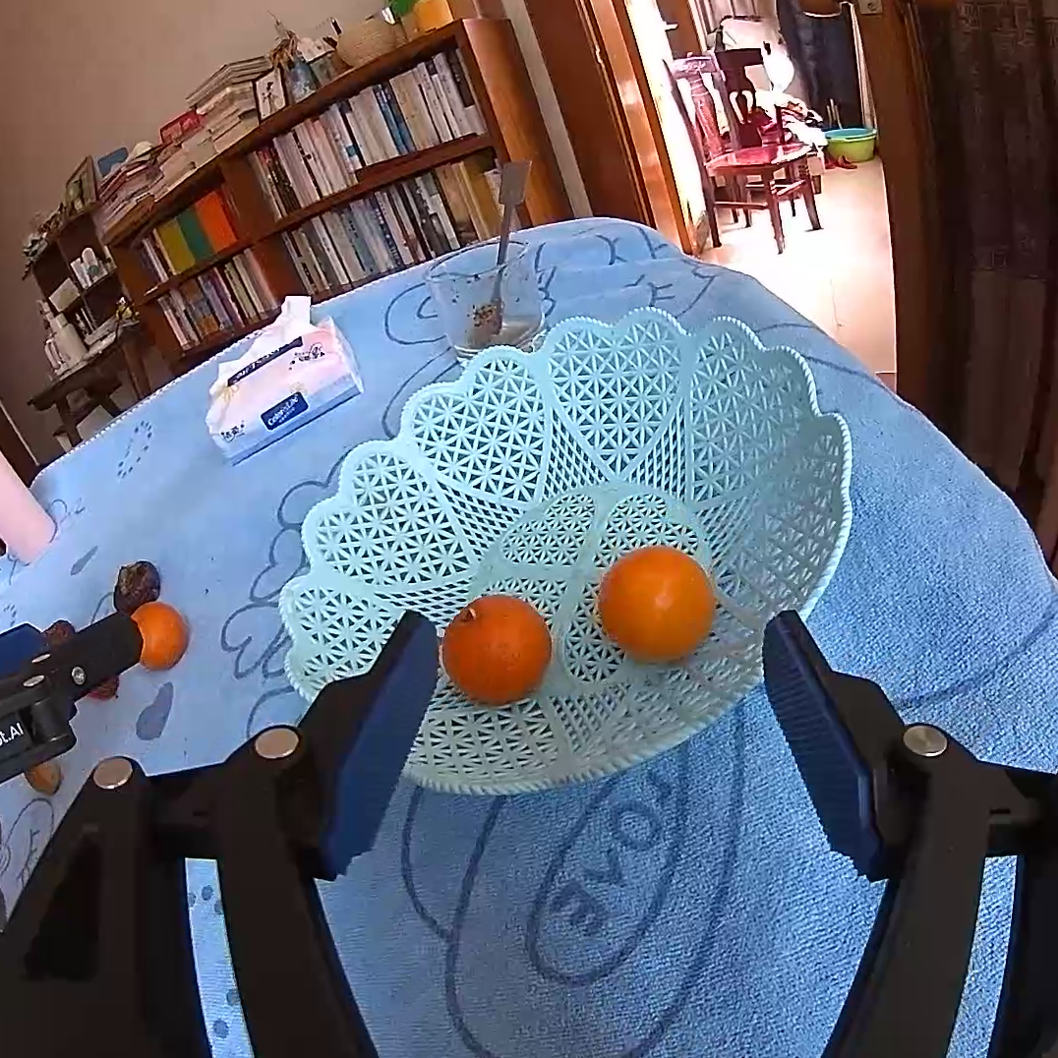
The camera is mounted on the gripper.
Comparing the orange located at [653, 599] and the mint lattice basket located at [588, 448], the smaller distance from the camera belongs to the orange.
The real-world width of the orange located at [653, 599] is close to 3.8 cm.
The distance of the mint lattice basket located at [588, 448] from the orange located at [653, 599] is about 11.6 cm.
